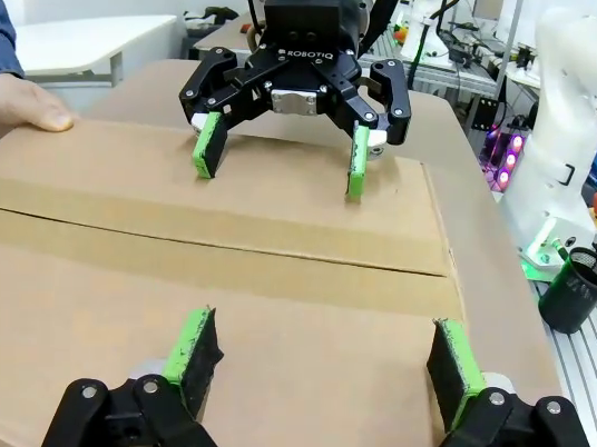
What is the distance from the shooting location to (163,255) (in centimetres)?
18.2

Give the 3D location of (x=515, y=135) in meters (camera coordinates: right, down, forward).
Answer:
(1.174, -0.483, 1.944)

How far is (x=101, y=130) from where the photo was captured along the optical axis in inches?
11.21

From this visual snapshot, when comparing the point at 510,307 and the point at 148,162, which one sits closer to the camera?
the point at 148,162

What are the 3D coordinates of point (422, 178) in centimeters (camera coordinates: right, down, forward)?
(8.4, -3.1, 26.5)

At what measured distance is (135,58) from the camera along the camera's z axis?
2.23 meters

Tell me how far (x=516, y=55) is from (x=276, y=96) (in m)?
1.80

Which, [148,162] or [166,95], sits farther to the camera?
[166,95]

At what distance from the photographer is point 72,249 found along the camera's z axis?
177mm

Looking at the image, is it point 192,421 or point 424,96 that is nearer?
point 192,421

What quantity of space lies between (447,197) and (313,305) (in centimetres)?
33.6

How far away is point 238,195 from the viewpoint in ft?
0.76

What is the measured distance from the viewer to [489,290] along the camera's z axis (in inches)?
13.27

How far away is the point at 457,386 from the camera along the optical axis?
0.346ft

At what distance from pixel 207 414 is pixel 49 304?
0.09 m

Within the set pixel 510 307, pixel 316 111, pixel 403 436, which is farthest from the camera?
pixel 510 307

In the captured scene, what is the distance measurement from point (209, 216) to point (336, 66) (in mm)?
134

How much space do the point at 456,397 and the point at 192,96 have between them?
9.07 inches

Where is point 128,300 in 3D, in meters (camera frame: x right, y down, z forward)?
(-0.071, 0.032, 0.157)

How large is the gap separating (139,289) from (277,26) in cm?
19.4

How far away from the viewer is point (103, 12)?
1858 millimetres

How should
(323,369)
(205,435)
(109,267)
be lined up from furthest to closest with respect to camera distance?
(109,267), (323,369), (205,435)

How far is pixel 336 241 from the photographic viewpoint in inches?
7.79
